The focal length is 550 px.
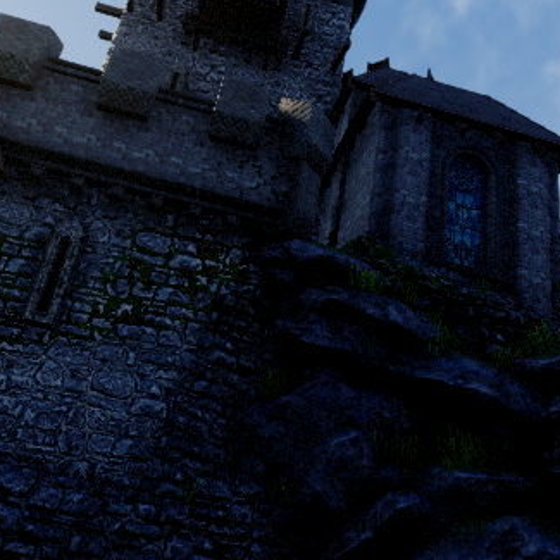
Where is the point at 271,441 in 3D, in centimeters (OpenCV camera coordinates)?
(-21, 352, 1226)

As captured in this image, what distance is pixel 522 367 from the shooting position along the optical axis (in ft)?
40.8

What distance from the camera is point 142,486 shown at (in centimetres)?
1184

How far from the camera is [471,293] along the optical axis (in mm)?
14722

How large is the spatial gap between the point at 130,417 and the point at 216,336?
264cm

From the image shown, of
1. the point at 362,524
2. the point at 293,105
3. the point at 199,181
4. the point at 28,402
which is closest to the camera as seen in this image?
the point at 362,524

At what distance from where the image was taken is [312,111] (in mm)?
15093

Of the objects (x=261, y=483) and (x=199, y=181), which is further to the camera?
(x=199, y=181)

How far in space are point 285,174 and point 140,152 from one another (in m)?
3.85

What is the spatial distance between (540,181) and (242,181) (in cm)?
920

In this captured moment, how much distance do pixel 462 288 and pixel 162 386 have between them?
8034 mm

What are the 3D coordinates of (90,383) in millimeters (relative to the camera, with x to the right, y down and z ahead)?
(-4262, 2284, 12352)

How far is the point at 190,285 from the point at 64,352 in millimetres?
3275

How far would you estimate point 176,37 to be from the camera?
2285 cm

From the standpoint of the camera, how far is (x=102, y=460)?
11902mm

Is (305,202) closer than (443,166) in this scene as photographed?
Yes

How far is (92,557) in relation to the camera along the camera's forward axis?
11006 millimetres

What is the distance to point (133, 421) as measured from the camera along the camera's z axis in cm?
1230

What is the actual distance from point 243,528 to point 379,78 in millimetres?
16957

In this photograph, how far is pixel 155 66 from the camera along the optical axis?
14412mm

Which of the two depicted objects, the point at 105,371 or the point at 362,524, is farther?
the point at 105,371

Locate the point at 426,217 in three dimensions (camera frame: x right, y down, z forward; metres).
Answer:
(4.13, -1.80, 15.70)

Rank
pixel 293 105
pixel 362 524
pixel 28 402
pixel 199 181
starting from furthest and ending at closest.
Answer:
pixel 293 105
pixel 199 181
pixel 28 402
pixel 362 524
